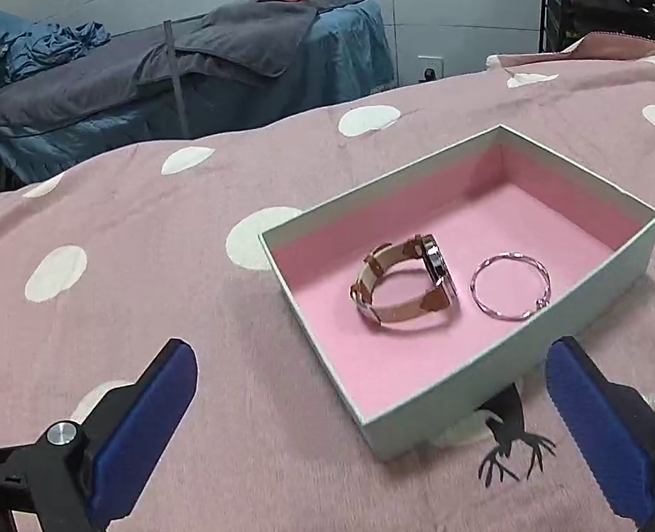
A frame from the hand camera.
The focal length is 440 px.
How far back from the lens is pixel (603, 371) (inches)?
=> 7.6 inches
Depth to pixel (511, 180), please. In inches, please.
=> 12.5 inches
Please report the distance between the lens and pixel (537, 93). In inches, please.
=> 15.4 inches
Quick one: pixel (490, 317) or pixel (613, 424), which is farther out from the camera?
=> pixel (490, 317)
